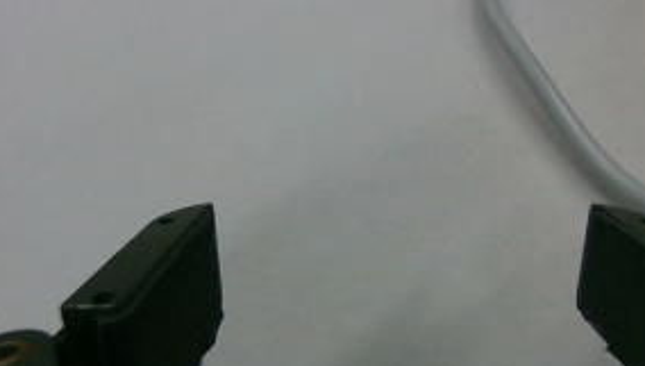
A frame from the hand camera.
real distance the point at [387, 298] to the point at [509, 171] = 0.060 metres
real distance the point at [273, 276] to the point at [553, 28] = 0.145 metres
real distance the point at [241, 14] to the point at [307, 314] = 0.149 metres
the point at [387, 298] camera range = 0.144 metres
